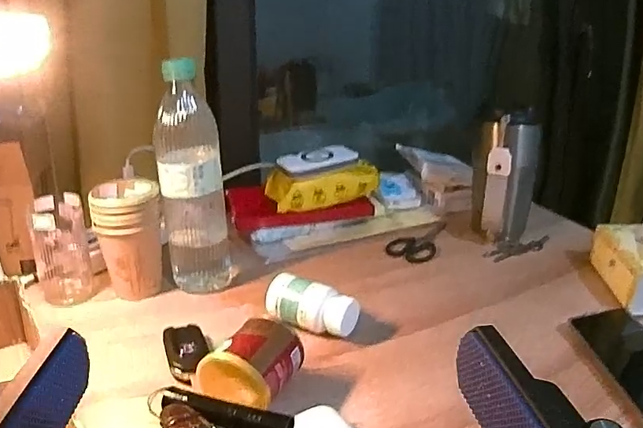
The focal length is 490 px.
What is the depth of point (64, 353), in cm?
9.4
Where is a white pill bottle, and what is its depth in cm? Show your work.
Pixel: (309, 304)
Edge pixels: (266, 291), (357, 321)
Span in pixels = sqrt((357 - 266)**2 + (321 - 291)**2) = 96 px
Real span ~ 8.4 cm
Depth = focal length * real span / span in pixels = 490 * 8.4 / 96 = 42.9 cm
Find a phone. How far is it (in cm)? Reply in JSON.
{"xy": [642, 370], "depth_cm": 28.4}
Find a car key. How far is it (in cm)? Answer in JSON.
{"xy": [186, 347], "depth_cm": 37.6}
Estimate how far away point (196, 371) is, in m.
0.319
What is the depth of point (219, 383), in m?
0.314
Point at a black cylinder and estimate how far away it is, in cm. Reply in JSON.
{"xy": [233, 415], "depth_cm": 27.1}
